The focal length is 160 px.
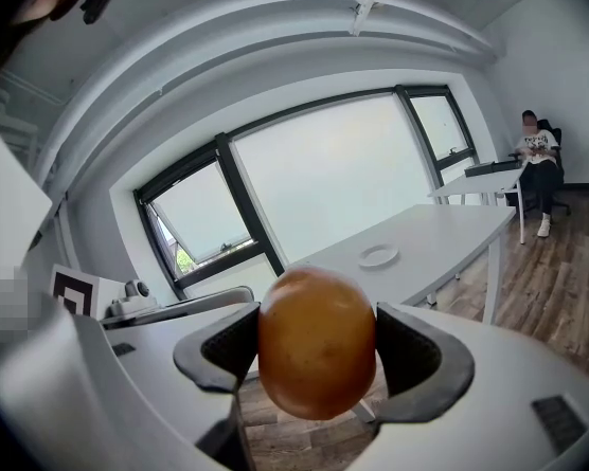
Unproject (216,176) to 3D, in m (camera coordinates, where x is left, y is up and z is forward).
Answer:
(0.623, 0.456, 1.163)

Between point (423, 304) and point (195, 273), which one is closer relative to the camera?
point (423, 304)

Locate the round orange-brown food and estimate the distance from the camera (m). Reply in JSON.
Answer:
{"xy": [317, 342], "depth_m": 0.075}

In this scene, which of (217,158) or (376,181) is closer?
(217,158)

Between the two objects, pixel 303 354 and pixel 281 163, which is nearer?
pixel 303 354

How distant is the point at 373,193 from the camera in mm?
1188

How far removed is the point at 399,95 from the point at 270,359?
6.154 ft

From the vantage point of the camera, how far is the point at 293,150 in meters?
1.12

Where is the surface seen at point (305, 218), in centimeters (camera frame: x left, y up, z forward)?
(-8.4, 12.9, 121.1)

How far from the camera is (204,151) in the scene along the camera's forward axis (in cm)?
104.5

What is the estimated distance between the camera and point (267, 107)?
0.90 meters

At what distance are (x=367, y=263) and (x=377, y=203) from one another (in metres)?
0.90

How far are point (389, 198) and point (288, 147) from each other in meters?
0.94

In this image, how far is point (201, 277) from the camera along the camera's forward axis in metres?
1.20

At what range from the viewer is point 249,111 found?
877mm

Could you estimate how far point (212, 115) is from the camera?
76.6 cm

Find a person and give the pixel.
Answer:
[534,154]

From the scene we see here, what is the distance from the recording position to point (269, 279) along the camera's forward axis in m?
1.24

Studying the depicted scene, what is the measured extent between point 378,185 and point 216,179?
132.4 cm
